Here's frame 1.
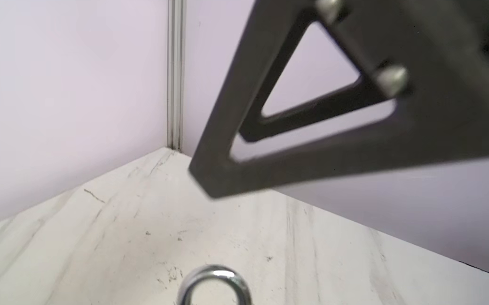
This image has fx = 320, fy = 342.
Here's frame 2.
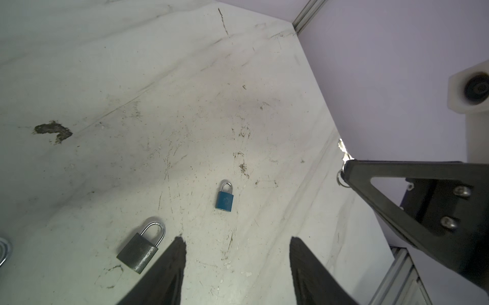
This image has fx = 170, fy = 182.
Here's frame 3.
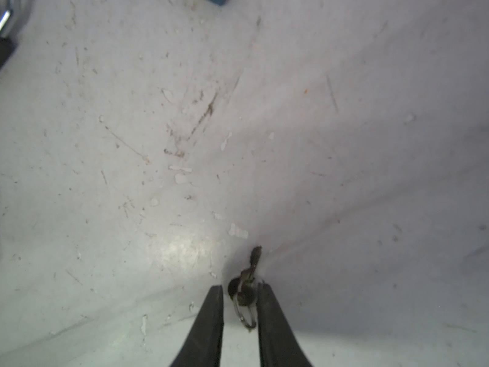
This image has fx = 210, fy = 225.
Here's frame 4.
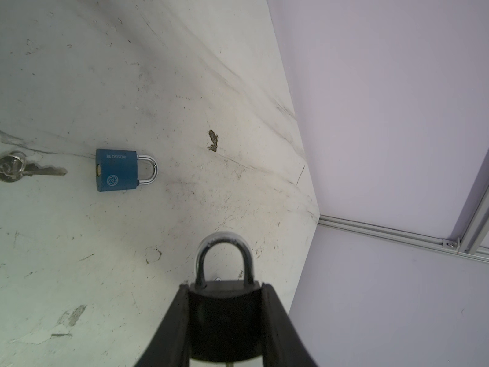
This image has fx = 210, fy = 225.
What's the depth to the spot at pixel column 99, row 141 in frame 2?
approx. 220 millimeters
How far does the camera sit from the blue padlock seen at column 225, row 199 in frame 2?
approx. 265 millimeters
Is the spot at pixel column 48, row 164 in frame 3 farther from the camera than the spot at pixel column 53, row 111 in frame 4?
nope
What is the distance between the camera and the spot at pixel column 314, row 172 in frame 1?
approx. 103 millimeters
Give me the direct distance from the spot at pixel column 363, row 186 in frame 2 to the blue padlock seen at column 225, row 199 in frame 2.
approx. 183 millimeters
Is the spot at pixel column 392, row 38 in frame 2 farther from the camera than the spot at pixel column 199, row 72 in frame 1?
nope
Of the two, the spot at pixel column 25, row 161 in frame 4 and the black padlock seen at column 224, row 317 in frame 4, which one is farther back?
the spot at pixel column 25, row 161 in frame 4
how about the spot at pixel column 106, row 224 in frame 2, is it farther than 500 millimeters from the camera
nope
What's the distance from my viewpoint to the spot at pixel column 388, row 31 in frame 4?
approx. 378 millimeters
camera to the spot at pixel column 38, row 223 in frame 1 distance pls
approx. 490 millimeters
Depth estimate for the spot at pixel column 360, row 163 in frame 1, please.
approx. 97 millimeters
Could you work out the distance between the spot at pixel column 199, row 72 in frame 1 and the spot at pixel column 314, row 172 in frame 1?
approx. 734 millimeters
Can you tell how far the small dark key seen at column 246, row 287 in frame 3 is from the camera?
approx. 101 millimeters
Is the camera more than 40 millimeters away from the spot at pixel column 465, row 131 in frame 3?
yep
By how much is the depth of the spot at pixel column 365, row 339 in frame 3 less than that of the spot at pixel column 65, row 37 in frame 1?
447 millimeters
